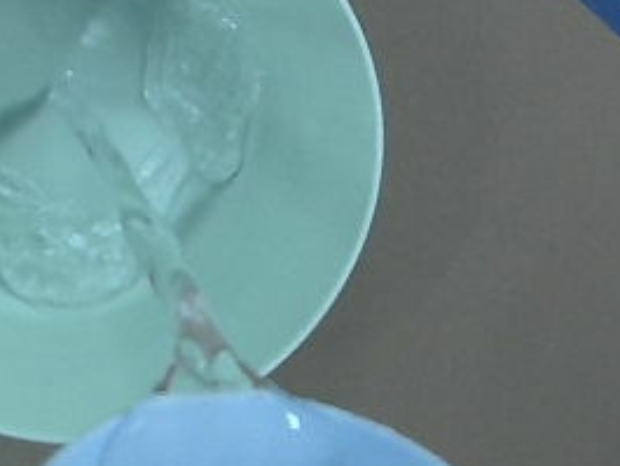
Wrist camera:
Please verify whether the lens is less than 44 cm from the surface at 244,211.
yes
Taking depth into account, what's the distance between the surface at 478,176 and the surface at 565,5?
A straight line from the surface at 478,176 to the surface at 565,5 would be 5.1 cm long.
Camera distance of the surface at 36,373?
The z-distance from the camera to the surface at 36,373 is 24.0 cm.
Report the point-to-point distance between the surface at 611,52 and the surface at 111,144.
A straight line from the surface at 611,52 to the surface at 111,144 would be 14.2 cm long.
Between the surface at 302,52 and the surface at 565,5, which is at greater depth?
As for the surface at 302,52 and the surface at 565,5, the farther away is the surface at 565,5.
